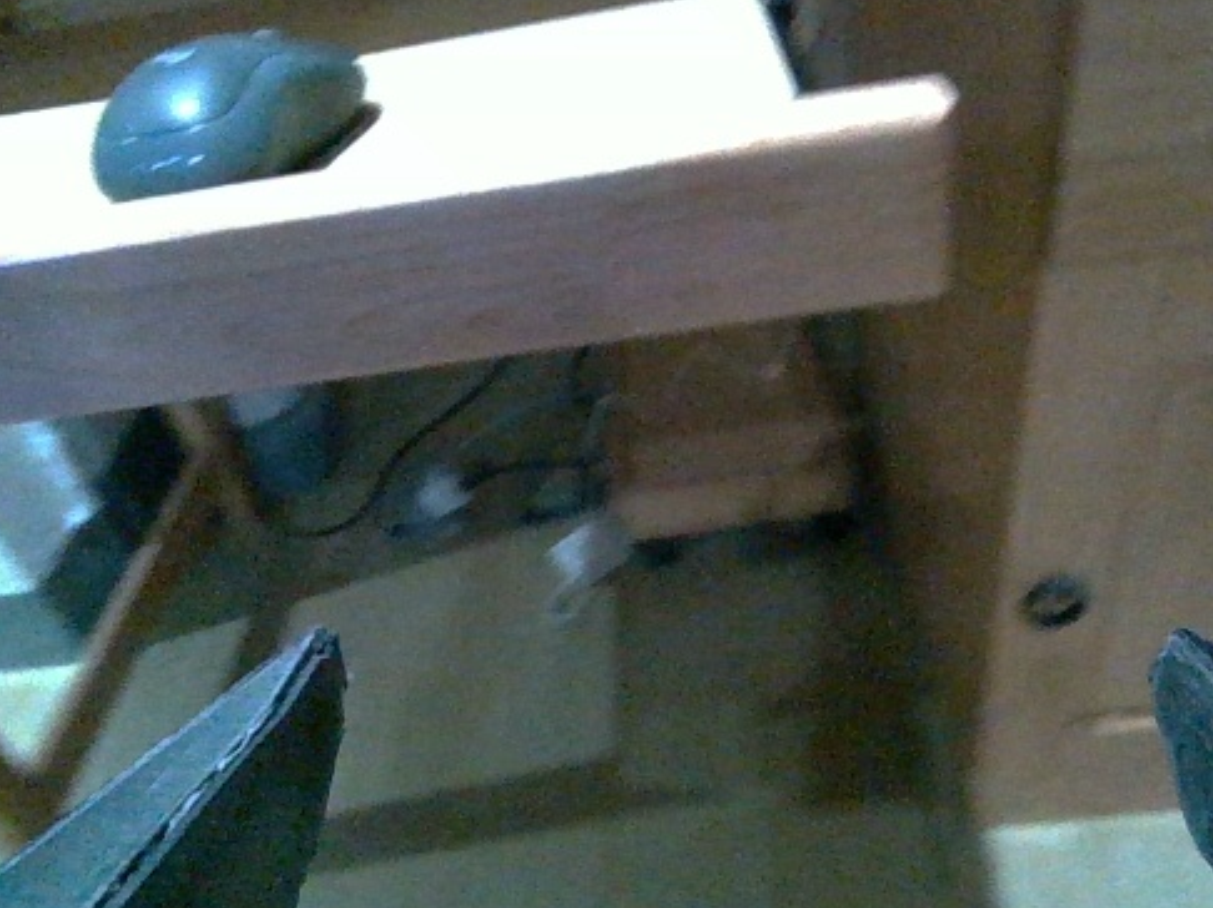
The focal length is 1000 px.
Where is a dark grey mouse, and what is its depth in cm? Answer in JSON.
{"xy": [223, 108], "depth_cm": 26.6}
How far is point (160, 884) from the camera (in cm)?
7.0
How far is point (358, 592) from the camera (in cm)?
104.9
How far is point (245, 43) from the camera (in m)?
0.285
